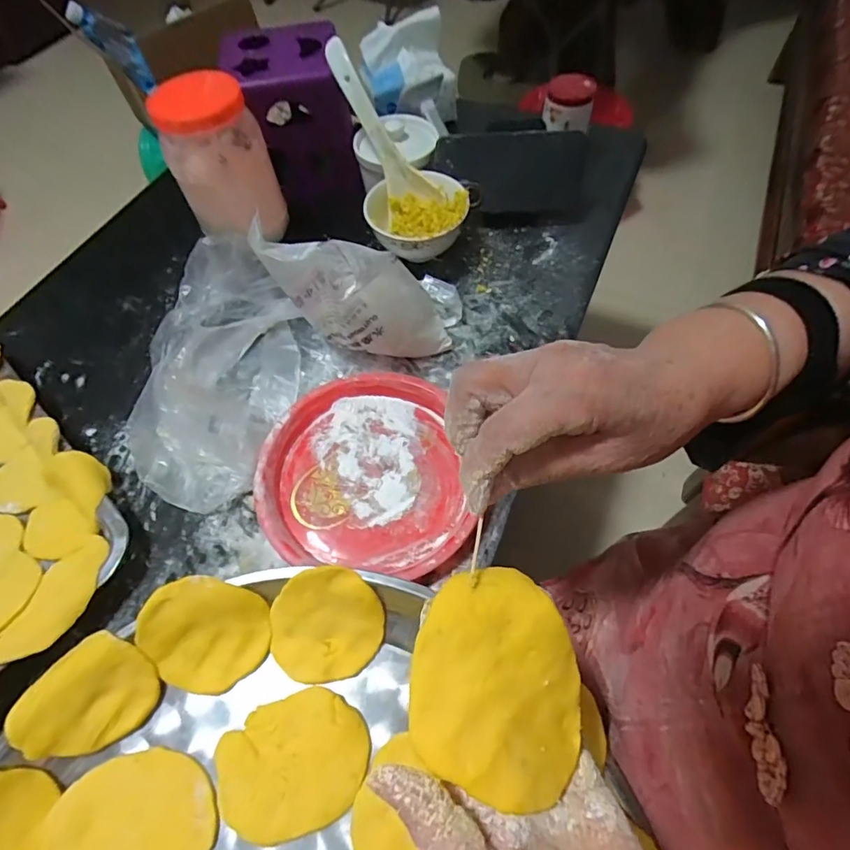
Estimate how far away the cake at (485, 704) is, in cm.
21.4
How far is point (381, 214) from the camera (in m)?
0.516
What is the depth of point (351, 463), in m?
0.402
